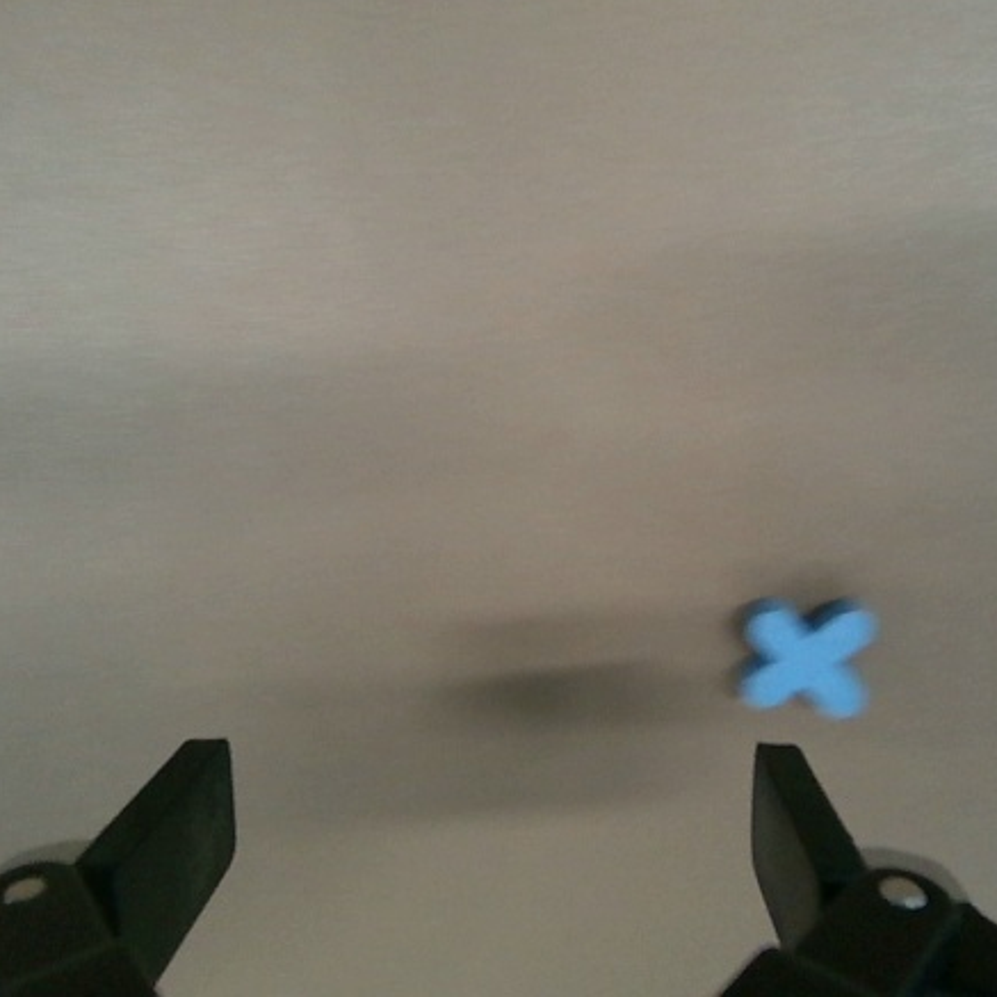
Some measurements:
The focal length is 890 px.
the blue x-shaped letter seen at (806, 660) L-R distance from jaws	6.5 centimetres to the right.
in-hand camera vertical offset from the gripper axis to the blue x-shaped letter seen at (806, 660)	1.8 centimetres up.
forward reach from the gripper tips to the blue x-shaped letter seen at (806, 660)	2.3 centimetres.
